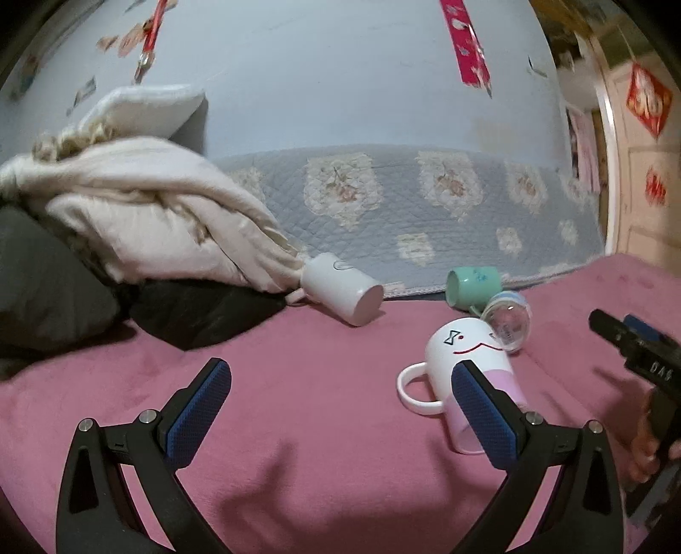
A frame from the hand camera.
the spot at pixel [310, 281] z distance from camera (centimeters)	40.9
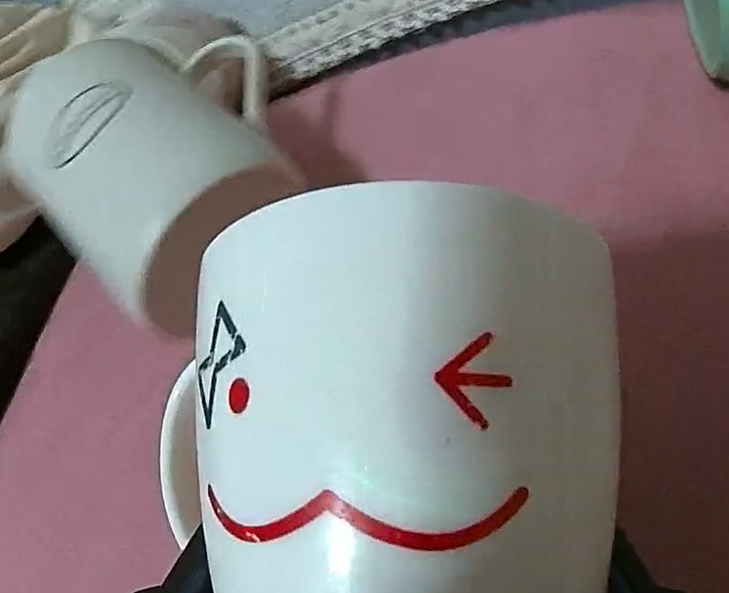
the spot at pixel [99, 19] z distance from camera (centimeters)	35.8
